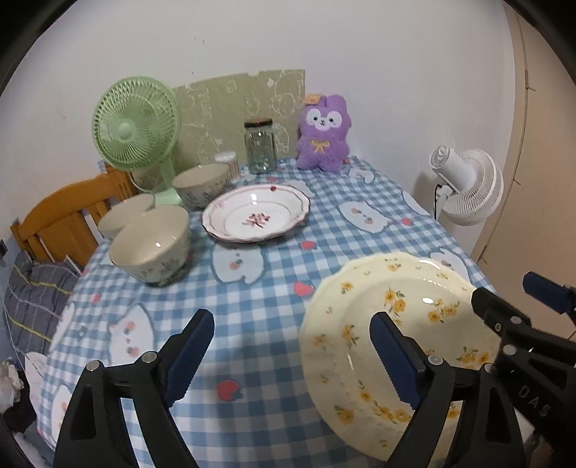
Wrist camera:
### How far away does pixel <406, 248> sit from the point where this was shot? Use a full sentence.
Looking through the camera, pixel <406, 248> is about 30.3cm away.

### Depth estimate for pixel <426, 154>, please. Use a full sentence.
Looking through the camera, pixel <426, 154> is about 65.9cm away.

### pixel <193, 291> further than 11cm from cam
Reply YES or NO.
YES

